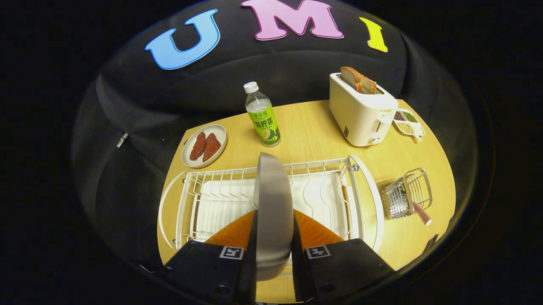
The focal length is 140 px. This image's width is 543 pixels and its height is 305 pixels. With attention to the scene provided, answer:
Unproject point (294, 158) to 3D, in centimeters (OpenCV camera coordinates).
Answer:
(5.1, 0.0, 37.5)

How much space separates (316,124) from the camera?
43.1 centimetres

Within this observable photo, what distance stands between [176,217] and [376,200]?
1.688 ft

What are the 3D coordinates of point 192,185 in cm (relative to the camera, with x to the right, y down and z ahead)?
(-24.5, 9.2, 35.4)

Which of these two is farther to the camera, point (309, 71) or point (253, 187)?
point (309, 71)

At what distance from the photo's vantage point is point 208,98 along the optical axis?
18.57 inches

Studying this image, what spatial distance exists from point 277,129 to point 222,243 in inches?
13.04

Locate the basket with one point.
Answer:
[407,192]

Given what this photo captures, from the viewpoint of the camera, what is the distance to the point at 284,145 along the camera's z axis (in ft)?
1.327

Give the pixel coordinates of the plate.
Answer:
(272, 199)

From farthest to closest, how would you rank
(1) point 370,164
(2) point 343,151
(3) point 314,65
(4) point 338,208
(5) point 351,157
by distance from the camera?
(3) point 314,65 > (2) point 343,151 > (1) point 370,164 > (4) point 338,208 > (5) point 351,157

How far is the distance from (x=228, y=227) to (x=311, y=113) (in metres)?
0.473

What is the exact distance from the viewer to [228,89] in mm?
454

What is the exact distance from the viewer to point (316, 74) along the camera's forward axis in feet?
1.436

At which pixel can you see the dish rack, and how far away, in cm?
[212, 199], 32.4 cm

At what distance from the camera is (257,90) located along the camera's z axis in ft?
0.848

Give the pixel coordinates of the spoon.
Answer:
(421, 213)

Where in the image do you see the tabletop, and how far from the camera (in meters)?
(313, 135), 0.405 meters

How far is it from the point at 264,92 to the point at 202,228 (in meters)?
0.573

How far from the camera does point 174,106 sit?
1.487ft

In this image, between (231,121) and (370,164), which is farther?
(231,121)

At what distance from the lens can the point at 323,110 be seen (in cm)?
46.4
